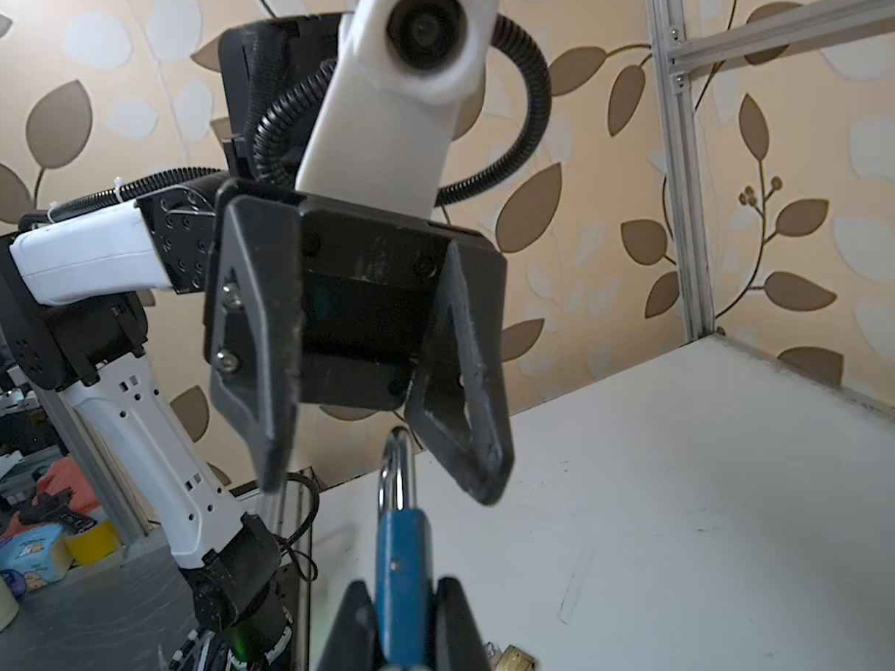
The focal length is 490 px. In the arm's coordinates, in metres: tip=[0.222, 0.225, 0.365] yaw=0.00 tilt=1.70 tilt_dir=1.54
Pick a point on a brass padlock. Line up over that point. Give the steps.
Brass padlock: pixel (514, 665)
Where the gripper would land: (401, 606)
Error right in the image ~ 0.006 m
Error up in the image ~ 0.247 m, ignoring height (the point only appears below the landing spot because of the viewpoint)
Image right, in the arm's axes = (cos(yaw), sin(yaw)) = (cos(0.00), sin(0.00)) = (1.000, 0.000)
Image up, in the arm's axes = (-sin(yaw), cos(yaw)) = (0.000, 1.000)
Move = error right * image right + error up * image up = 0.006 * (1.000, 0.000) + 0.247 * (0.000, 1.000) = (0.006, 0.247) m
Goal = tip + move = (0.222, 0.225) + (0.006, 0.247) = (0.228, 0.472) m
Length of the move = sqrt(0.006**2 + 0.247**2) = 0.247 m
Lined up before moving (within 0.02 m)? 0.247 >= 0.02, so no
